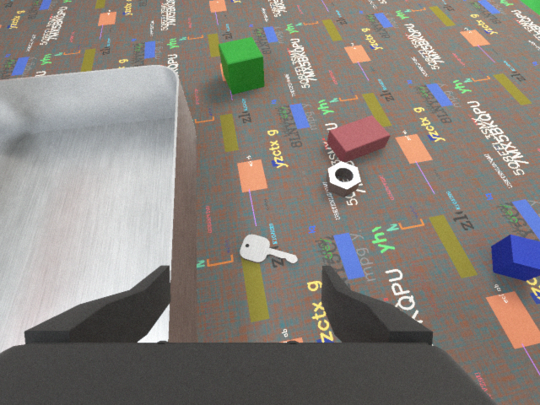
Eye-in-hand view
Prompt: Which lies nearer to the arm's fingertips, the block at [516, 257] or the key at [261, 251]?
Response: the key

Prompt: The nut at [345, 173] right of the gripper?
Response: yes

Prompt: I need to center on the cube at [242, 65]. Shift left or right?
Response: left

Prompt: From what the wrist cam shows, up or down to be dead-on the cube at [242, 65]?
Response: up

